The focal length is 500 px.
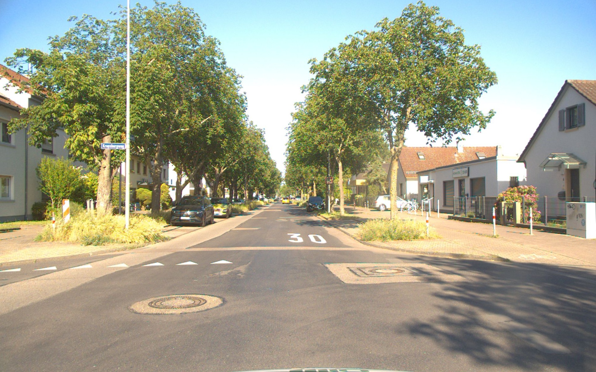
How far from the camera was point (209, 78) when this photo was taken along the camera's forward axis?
36.2m

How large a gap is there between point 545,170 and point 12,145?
93.7 ft

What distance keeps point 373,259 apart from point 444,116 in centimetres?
801

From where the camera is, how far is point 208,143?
34.0m

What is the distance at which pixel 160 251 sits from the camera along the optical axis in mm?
14469

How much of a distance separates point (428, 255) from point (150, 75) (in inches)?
536

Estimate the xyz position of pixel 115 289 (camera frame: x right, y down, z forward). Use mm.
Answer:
(-3120, 1690, 8342)

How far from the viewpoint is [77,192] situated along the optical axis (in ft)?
106

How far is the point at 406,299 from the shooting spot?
719 cm

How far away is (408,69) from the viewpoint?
16669 mm

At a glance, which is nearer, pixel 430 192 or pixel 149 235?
pixel 149 235

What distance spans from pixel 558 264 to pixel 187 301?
8647 millimetres

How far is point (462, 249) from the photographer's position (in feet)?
45.6

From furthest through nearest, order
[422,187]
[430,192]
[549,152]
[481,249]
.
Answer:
[422,187], [430,192], [549,152], [481,249]

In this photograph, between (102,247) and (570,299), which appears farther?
(102,247)

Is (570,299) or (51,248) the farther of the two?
(51,248)

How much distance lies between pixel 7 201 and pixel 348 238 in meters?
20.1

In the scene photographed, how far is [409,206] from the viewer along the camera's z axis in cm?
3959

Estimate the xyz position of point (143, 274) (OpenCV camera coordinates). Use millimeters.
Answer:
(-3152, 1730, 9925)

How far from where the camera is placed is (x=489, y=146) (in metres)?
55.6

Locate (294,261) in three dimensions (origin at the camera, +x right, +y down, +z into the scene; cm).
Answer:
(-19, 173, 1153)

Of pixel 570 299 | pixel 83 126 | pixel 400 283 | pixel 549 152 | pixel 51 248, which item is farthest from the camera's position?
pixel 549 152

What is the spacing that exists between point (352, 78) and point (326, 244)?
5827mm
